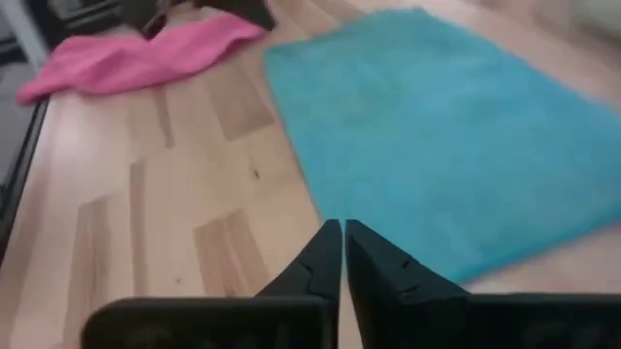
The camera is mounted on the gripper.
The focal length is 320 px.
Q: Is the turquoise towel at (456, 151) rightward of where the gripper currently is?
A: Yep.
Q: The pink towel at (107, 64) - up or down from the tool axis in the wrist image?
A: Up.
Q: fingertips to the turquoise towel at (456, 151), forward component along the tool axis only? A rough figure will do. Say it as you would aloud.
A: Twelve centimetres.
